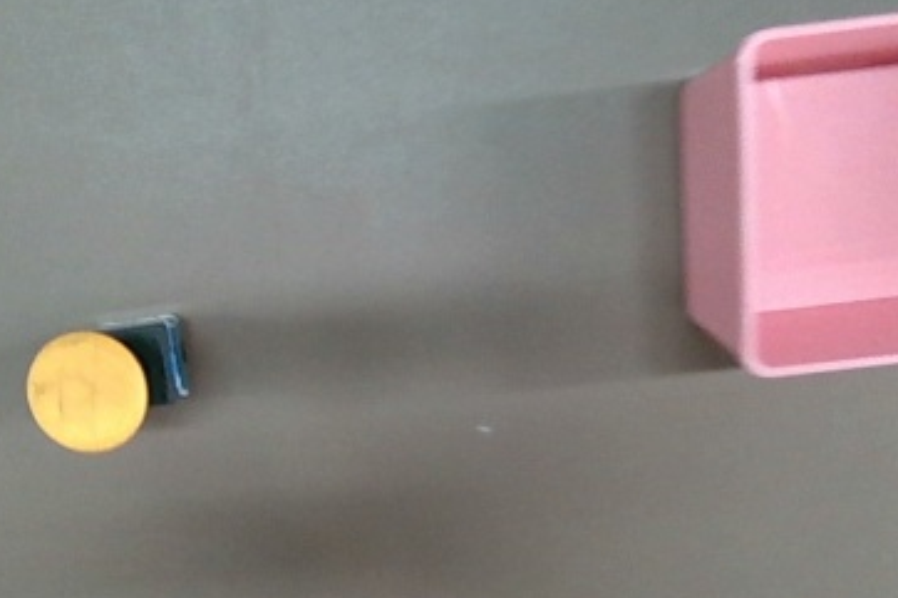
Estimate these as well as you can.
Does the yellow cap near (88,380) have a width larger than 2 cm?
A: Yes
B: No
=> A: Yes
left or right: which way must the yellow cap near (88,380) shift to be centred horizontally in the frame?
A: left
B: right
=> B: right
